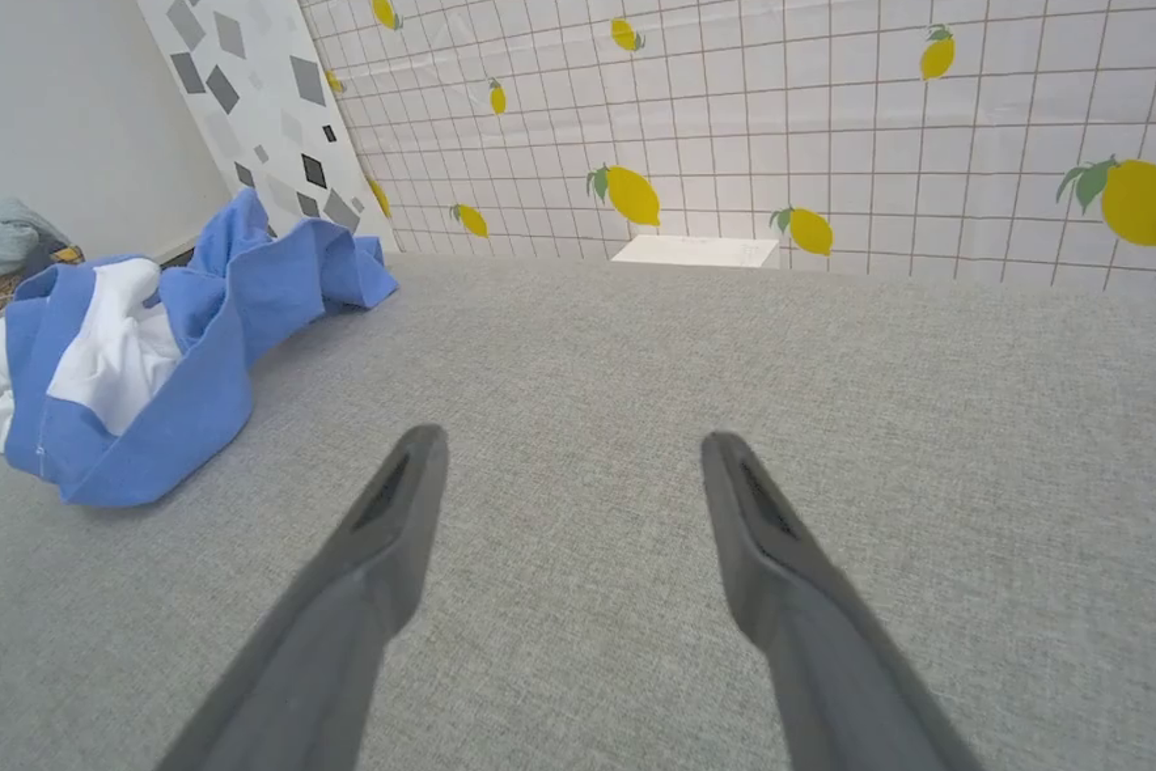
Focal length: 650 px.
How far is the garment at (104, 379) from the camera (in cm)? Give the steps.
True size ≈ 15.7 cm
Endpoints: (8, 460), (272, 240)
Size in the image = √((272 - 8)² + (460 - 240)²) = 344 px
Distance from the camera = focal length × true size / size in the image = 650 × 15.7 / 344 = 29.7 cm
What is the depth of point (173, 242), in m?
1.810
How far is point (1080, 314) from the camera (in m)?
0.263
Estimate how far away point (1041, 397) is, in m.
0.221
